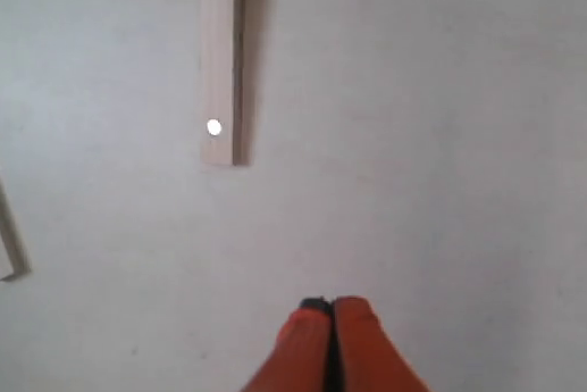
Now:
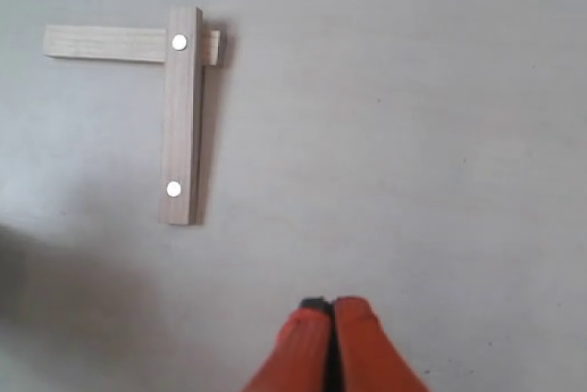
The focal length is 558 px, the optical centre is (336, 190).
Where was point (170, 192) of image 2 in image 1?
[211, 131]
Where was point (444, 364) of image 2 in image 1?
[509, 316]
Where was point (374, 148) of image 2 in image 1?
[438, 84]
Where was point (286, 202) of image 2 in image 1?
[339, 143]
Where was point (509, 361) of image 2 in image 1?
[580, 316]
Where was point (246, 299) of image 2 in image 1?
[297, 244]
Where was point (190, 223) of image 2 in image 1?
[233, 163]
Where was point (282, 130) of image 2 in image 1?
[333, 62]
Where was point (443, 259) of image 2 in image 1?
[513, 208]
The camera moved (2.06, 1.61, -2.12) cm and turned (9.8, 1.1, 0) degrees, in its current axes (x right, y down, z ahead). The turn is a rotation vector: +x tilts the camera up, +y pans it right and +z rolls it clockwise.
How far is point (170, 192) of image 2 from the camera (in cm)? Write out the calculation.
Match in image 1: (211, 131)
Lens distortion: small
Without the rotation = (211, 131) rotated by (-9.8, -1.1, 0) degrees = (200, 227)
Parallax in y = 227 − 192 = 35 px
Pixels from centre = 227 − 190 = 37 px
Depth = (focal length × move down − pixels from centre × move ahead) ÷ parallax = (558 × 1.61 − 37 × (-2.12)) ÷ 35 = (898.38 − (-78.44)) ÷ 35 = 976.82 ÷ 35 = 27.9 cm
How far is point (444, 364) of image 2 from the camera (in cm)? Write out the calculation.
Match in image 1: (509, 316)
Lens distortion: small
Without the rotation = (509, 316) rotated by (-9.8, -1.1, 0) degrees = (507, 420)
Parallax in x = 507 − 444 = 63 px
Pixels from centre = 507 − 336 = 171 px
Depth = (focal length × move right − pixels from centre × move ahead) ÷ parallax = (558 × 2.06 − 171 × (-2.12)) ÷ 63 = (1149.48 − (-362.52)) ÷ 63 = 1512 ÷ 63 = 24.0 cm
